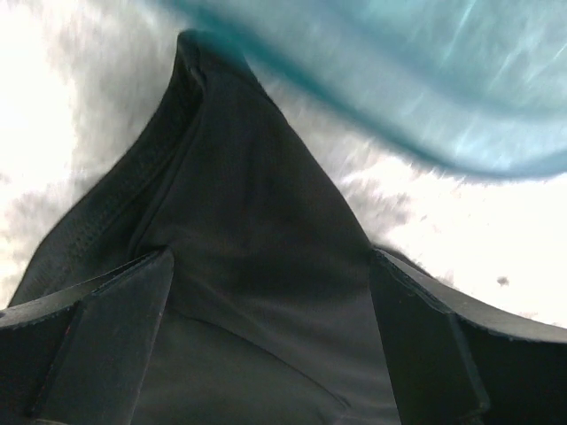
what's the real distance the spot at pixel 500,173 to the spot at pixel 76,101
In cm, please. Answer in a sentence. The distance from the spot at pixel 500,173 to the spot at pixel 76,101 is 20.5 centimetres.
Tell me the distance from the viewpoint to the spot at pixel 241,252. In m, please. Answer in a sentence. In this image, the depth of the spot at pixel 241,252 is roughly 0.160 metres.
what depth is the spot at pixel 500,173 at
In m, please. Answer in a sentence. From the viewpoint of this photo, the spot at pixel 500,173 is 0.190 metres away.
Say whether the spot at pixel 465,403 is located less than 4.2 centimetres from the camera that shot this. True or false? False.
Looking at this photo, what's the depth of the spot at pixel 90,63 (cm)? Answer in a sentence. The distance between the lens and the spot at pixel 90,63 is 11.3 centimetres.
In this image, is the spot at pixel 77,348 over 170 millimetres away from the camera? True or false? False.
